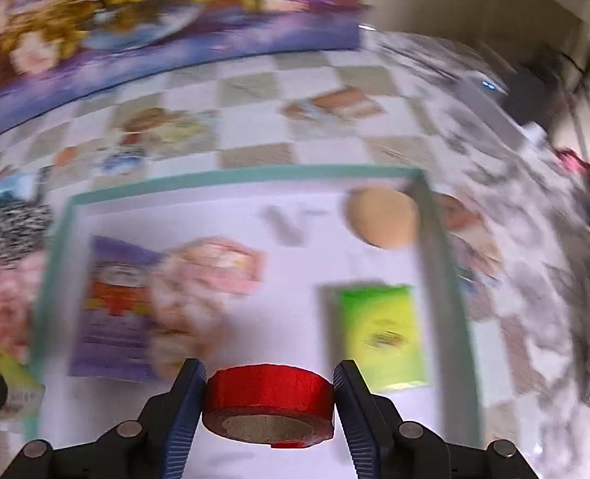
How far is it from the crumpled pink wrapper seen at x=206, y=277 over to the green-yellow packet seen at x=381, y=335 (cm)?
10.8 centimeters
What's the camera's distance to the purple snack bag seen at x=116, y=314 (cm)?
18.0 centimeters
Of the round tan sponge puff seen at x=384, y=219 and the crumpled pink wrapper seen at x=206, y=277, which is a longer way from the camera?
the round tan sponge puff
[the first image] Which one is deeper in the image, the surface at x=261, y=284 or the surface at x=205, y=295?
the surface at x=261, y=284
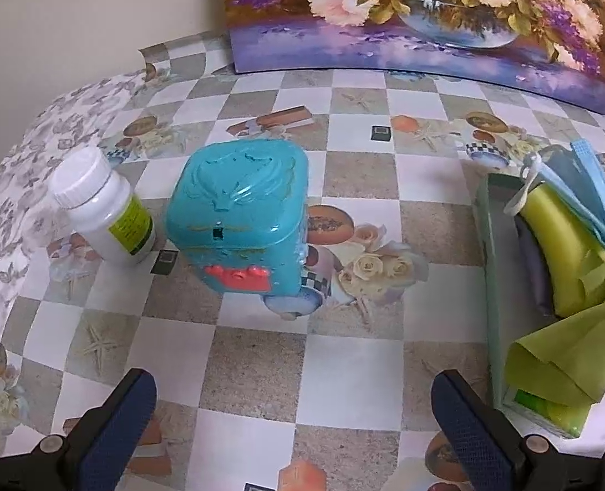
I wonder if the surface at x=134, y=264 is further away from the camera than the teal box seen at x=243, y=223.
yes
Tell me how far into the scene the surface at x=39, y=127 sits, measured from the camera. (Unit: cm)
49.1 centimeters
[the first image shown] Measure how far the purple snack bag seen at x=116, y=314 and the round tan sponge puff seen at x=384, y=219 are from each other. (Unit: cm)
19.1 centimeters
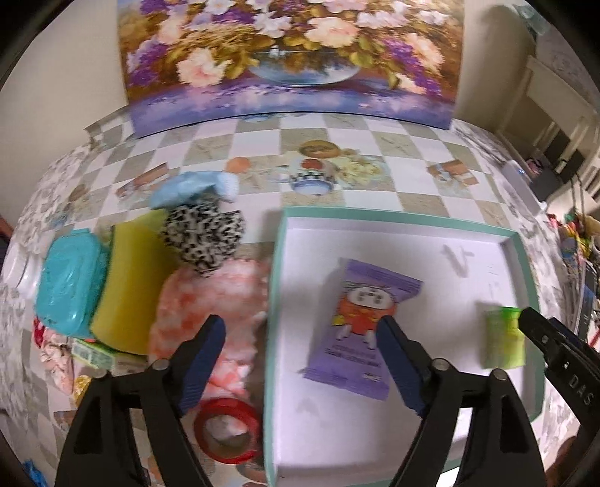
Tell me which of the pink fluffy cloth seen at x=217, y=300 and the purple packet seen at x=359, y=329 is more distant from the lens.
the pink fluffy cloth
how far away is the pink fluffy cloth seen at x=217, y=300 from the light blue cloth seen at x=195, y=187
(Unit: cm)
9.0 centimeters
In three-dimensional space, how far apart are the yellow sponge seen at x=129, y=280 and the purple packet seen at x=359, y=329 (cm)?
15.9 centimeters
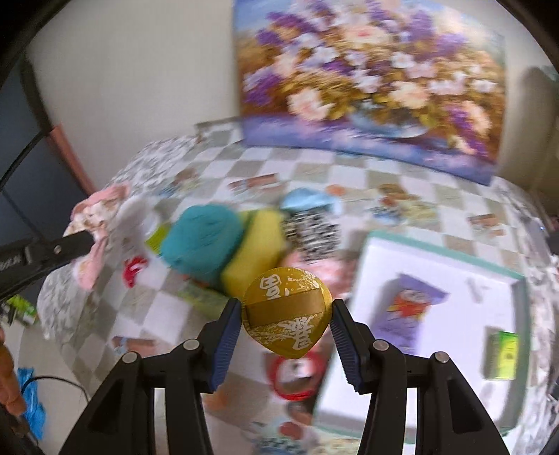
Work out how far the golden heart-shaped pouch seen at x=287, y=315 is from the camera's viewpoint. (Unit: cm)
10.6 centimeters
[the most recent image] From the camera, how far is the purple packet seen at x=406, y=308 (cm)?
18.0 centimeters
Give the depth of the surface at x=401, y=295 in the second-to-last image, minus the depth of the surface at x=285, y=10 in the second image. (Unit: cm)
-22.3 centimeters
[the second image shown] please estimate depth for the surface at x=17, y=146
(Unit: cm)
47.3 centimeters
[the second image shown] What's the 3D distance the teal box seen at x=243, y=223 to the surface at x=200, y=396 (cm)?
12.2 centimeters
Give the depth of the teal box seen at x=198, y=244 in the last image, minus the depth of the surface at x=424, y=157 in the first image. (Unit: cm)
-8.3 centimeters
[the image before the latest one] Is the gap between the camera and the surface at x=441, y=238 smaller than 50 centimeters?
yes
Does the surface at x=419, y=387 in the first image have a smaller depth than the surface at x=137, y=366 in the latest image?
no
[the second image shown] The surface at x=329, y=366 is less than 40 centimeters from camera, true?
yes
